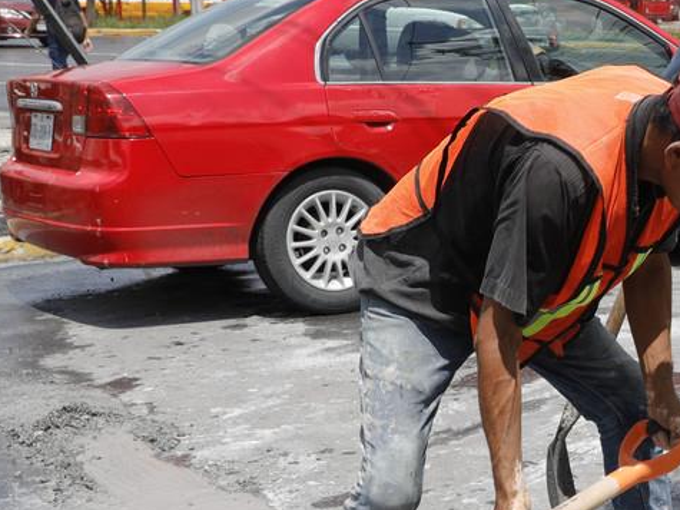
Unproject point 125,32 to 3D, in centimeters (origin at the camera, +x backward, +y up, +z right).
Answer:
(-4214, 563, -540)

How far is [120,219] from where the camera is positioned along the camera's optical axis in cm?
751

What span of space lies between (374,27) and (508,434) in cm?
499

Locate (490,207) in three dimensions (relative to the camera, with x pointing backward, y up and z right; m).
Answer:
(-3.21, 0.10, 0.30)

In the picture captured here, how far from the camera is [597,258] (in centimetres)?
316

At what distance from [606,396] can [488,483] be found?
1.63 m

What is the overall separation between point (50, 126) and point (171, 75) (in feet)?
2.36

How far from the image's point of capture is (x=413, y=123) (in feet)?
25.7

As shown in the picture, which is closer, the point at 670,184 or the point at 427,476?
the point at 670,184

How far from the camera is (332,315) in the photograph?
25.9 ft

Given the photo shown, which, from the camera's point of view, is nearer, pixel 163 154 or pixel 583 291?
pixel 583 291

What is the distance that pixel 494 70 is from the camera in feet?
26.3

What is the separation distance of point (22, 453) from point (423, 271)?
2900mm

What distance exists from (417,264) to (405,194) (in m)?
0.16

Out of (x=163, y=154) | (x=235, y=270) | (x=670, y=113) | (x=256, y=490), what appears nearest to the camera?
(x=670, y=113)

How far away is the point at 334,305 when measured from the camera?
25.7ft

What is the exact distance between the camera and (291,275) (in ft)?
25.5

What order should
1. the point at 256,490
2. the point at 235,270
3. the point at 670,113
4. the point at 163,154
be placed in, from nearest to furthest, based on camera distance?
the point at 670,113, the point at 256,490, the point at 163,154, the point at 235,270

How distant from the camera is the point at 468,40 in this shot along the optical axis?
26.4 feet

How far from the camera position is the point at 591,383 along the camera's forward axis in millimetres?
3694

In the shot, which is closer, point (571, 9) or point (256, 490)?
point (256, 490)

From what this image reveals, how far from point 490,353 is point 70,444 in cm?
314

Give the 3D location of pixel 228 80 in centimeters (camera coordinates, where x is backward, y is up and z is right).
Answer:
(-763, 81, -51)
